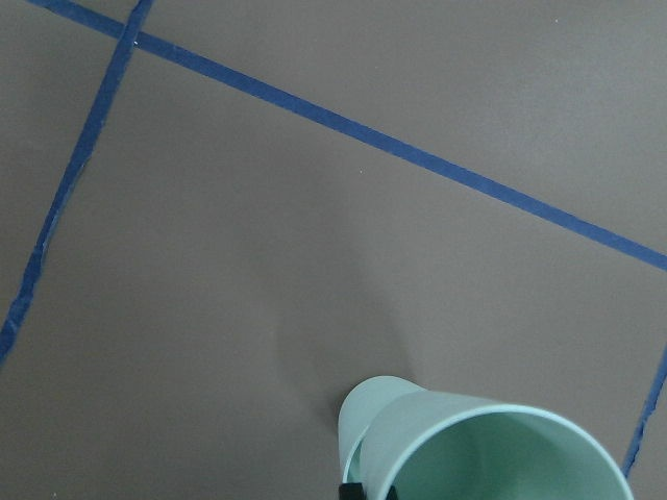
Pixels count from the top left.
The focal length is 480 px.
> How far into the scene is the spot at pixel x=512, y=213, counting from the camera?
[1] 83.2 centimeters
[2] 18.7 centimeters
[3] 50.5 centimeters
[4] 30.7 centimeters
4
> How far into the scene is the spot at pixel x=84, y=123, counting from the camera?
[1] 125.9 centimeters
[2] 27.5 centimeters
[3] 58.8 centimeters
2
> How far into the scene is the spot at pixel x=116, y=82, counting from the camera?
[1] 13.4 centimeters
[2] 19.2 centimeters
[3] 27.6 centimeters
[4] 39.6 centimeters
3
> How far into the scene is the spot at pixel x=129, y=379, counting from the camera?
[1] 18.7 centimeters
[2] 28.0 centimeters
2
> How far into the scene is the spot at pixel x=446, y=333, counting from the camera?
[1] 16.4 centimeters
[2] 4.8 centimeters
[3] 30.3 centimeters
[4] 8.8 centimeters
3
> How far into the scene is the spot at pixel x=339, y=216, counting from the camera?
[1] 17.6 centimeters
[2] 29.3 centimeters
2
